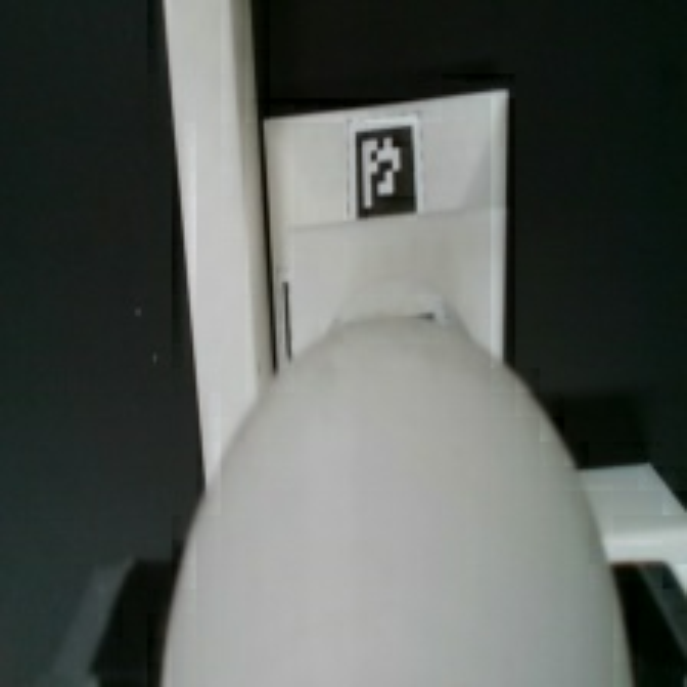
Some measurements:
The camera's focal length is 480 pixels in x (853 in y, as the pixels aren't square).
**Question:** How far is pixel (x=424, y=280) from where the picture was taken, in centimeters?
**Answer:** 13.3

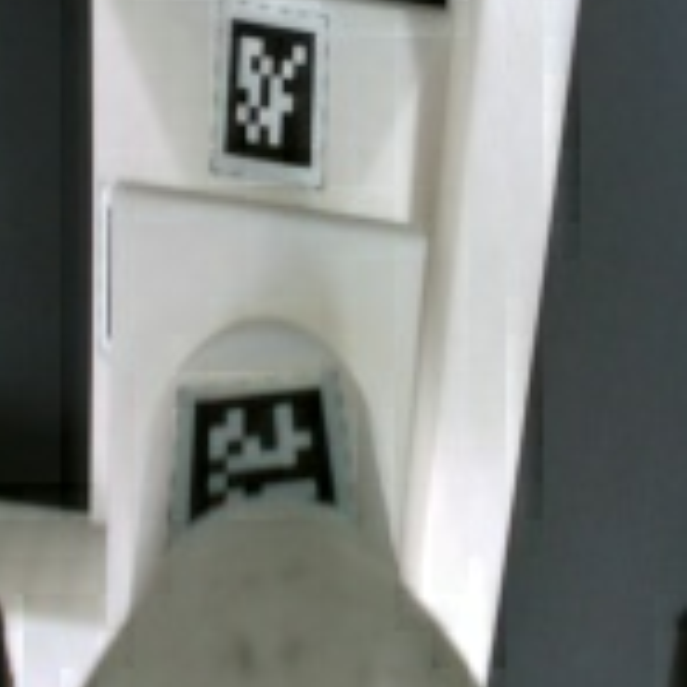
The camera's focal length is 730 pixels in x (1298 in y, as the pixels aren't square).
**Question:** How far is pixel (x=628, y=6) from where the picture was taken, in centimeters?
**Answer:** 19.3

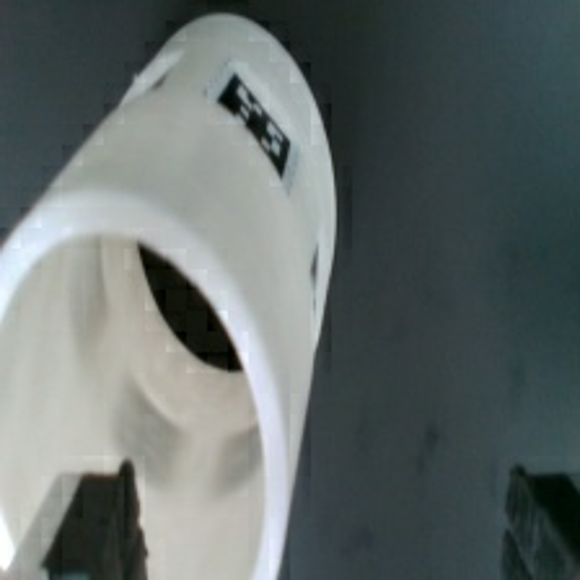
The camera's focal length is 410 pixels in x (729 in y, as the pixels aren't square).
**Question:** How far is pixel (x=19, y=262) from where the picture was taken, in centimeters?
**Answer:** 6.9

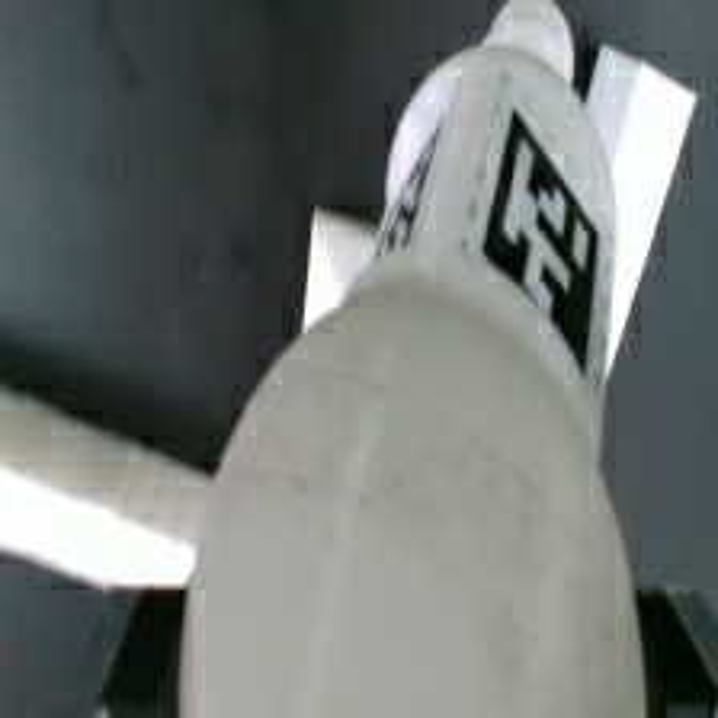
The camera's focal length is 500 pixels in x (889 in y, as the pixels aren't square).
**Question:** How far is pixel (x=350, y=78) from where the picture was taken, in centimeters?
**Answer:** 19.1

